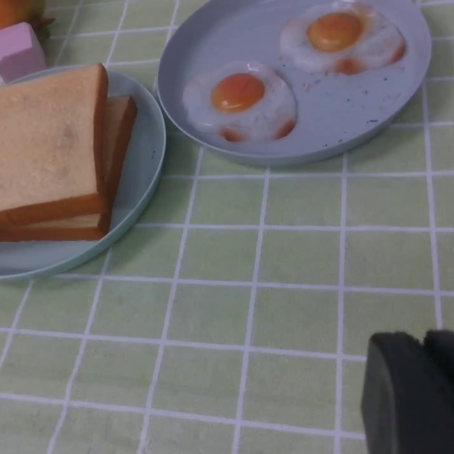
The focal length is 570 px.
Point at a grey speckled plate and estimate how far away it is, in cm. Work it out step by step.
Pixel: (348, 104)
Endpoints: (157, 82), (421, 82)
Size in pixels = 421 − 157 = 264 px
Actual size ≈ 17.9 cm
Distance from the camera = focal length × actual size / size in pixels = 570 × 17.9 / 264 = 38.6 cm
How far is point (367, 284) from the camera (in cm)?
31.4
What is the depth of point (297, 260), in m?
0.332
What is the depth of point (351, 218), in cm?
33.9
